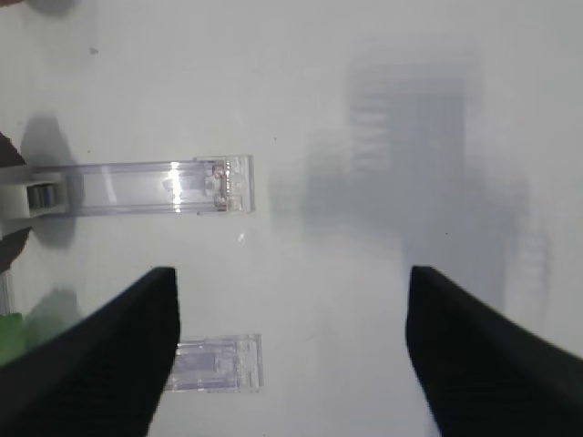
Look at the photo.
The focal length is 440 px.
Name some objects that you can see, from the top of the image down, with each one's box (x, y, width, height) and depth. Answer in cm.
1. brown round object: [0, 132, 31, 141], 26.4 cm
2. green object: [0, 313, 26, 53], 26.4 cm

